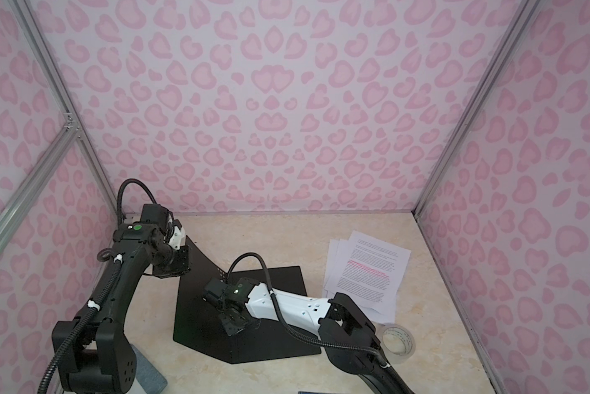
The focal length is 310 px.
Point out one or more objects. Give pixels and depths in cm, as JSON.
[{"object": "clear tape roll", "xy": [398, 343], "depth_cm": 90.3}, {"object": "top printed paper sheet", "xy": [374, 269], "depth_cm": 106.7}, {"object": "grey sponge block", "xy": [152, 380], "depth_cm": 80.7}]
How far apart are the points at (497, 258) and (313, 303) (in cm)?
66.3
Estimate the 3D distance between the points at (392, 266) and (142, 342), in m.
0.843
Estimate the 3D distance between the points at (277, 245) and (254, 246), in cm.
8.7
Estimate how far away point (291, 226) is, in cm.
119.6
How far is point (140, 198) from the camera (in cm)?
120.3
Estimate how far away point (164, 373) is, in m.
0.851
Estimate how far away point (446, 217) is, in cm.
111.0
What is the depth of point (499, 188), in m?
0.882
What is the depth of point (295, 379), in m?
0.840
